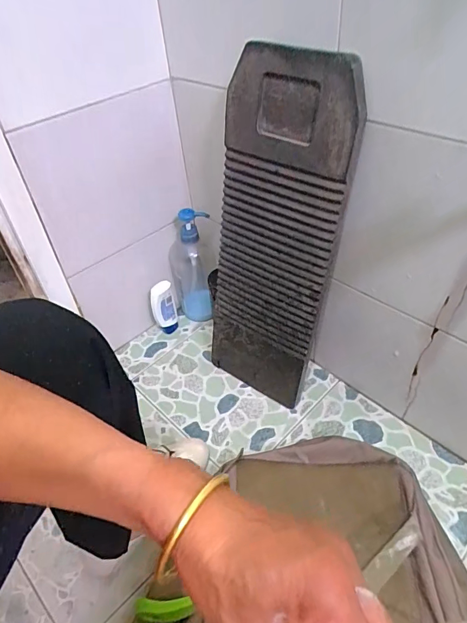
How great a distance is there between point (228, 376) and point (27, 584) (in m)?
0.450

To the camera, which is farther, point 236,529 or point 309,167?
point 309,167

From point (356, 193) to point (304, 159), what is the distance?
80 mm

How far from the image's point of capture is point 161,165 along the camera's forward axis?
949 mm

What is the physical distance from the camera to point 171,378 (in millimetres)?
852

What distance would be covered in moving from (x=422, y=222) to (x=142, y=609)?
595 millimetres

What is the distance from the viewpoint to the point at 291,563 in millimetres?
188

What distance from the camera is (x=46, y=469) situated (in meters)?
0.228

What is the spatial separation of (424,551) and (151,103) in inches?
31.20

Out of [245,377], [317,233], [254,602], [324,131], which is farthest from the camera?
[245,377]

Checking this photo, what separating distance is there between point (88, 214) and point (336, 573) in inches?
39.98

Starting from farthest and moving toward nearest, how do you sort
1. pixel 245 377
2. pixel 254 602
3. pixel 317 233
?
pixel 245 377
pixel 317 233
pixel 254 602

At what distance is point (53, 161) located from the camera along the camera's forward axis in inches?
36.53

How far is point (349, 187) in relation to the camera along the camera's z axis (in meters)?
0.539

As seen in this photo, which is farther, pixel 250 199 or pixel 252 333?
pixel 252 333

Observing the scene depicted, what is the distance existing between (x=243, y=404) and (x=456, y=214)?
1.562ft

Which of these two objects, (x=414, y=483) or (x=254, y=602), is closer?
(x=254, y=602)

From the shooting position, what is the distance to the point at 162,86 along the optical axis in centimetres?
70.7

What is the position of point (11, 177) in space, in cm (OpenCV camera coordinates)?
(-33.1, -20.0, 64.1)

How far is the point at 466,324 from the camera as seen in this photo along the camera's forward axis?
0.559 m

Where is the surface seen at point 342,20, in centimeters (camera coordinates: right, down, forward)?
(12.0, -32.1, 47.5)

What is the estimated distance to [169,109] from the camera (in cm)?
76.8

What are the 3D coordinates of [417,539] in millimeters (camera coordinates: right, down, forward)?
(224, 278, 524)
